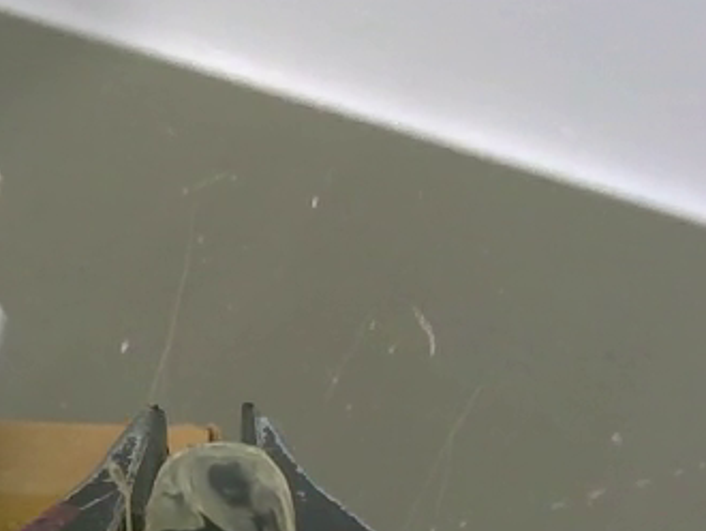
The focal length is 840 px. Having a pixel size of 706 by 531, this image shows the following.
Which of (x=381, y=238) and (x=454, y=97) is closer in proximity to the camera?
(x=381, y=238)

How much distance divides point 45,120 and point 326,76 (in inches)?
9.21

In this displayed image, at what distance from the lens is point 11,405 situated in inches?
16.92

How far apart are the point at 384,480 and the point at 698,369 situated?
21.7cm

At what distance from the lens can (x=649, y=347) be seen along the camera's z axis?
0.537 meters

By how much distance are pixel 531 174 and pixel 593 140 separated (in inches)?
2.09

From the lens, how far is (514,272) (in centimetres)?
57.4

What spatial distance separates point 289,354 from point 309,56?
1.045 feet

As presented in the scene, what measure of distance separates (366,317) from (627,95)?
0.888ft

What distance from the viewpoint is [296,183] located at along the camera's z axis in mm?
617

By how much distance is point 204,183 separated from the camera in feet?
1.976

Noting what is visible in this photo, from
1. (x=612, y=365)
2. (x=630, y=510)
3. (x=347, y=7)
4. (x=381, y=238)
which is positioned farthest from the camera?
(x=347, y=7)

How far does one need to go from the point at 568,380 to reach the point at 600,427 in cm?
3.5

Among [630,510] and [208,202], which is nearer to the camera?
[630,510]

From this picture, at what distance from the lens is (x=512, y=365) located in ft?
1.668

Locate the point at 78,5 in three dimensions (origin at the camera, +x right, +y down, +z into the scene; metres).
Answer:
(-0.256, -0.243, 0.766)

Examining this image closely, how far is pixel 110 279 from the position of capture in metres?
0.514

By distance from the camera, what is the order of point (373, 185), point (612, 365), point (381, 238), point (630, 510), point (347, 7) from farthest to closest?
point (347, 7) > point (373, 185) > point (381, 238) > point (612, 365) > point (630, 510)

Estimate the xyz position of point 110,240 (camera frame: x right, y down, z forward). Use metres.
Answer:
(-0.160, -0.017, 0.540)

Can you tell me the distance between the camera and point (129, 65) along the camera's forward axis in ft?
2.347

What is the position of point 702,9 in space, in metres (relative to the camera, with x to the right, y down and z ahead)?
(0.225, -0.166, 0.594)

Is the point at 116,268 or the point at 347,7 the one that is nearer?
the point at 116,268

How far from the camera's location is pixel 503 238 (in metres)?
0.599
